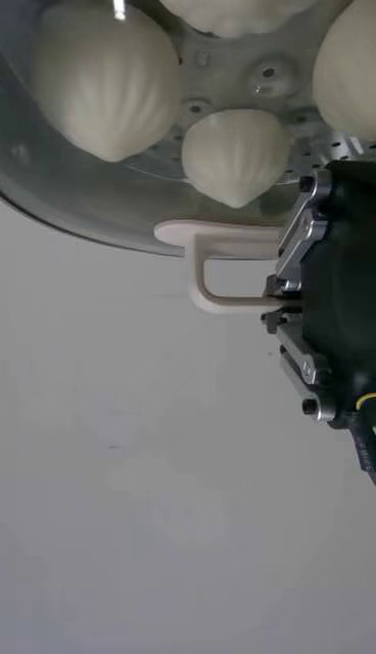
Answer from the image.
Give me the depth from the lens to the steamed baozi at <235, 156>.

24.4 centimeters

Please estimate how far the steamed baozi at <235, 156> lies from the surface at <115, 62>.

11.5 centimeters

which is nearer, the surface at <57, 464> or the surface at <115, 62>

The surface at <115, 62>

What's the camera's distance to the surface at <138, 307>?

48.4 centimeters

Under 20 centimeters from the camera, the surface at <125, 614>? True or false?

False

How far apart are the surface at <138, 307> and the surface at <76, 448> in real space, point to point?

21.3 centimeters

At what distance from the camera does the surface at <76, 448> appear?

46.2 centimeters

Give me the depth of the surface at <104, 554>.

47.7 centimeters

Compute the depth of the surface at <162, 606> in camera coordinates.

48.5 centimeters

